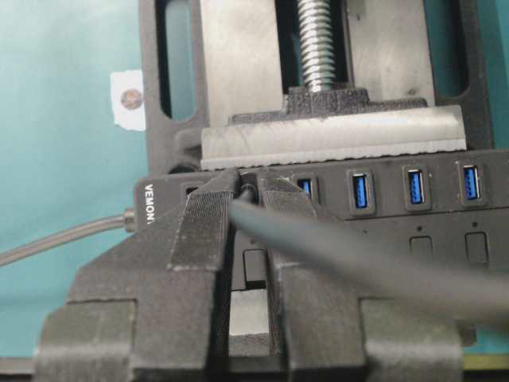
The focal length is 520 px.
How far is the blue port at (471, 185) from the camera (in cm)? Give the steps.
Actual size: about 1.2 cm
Edge pixels: (470, 166), (473, 199)
Size in the image = sqrt((473 - 470)^2 + (199 - 166)^2) = 33 px
Depth = focal length * actual size / size in the image = 520 * 1.2 / 33 = 18.9 cm
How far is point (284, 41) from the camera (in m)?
0.237
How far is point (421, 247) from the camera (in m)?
0.192
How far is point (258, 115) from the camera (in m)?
0.204
